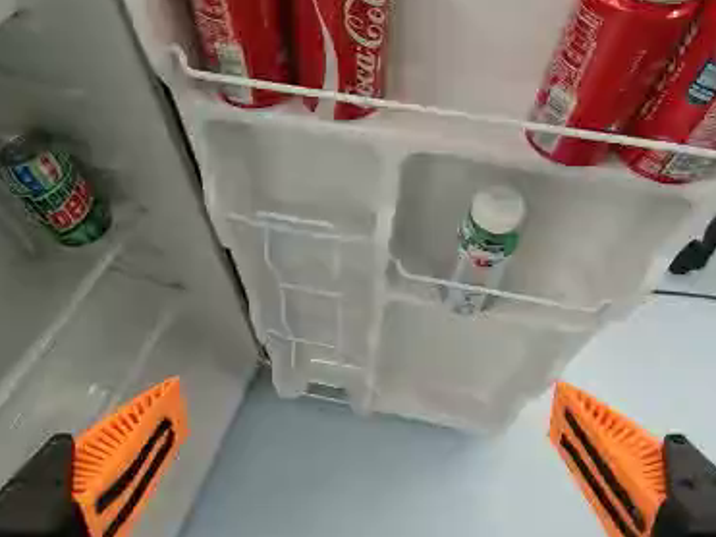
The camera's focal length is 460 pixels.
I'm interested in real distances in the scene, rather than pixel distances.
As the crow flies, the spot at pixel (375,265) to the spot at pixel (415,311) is 11.4 centimetres.
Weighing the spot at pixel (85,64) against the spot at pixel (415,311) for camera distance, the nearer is the spot at pixel (85,64).
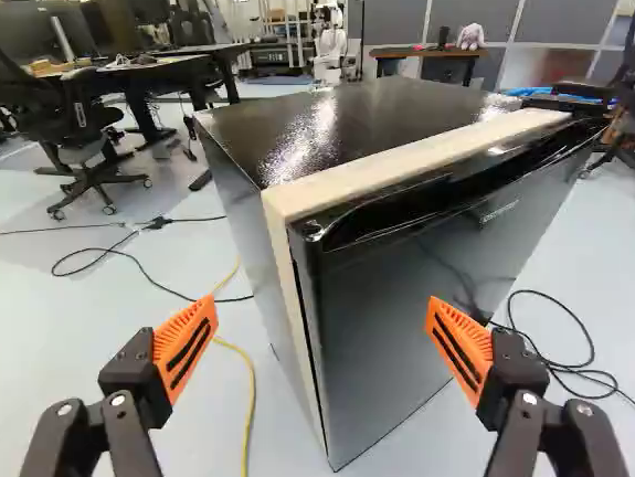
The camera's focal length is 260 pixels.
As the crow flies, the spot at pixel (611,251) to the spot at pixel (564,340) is 72.0 centimetres.
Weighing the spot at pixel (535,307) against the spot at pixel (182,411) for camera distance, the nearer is the spot at pixel (182,411).
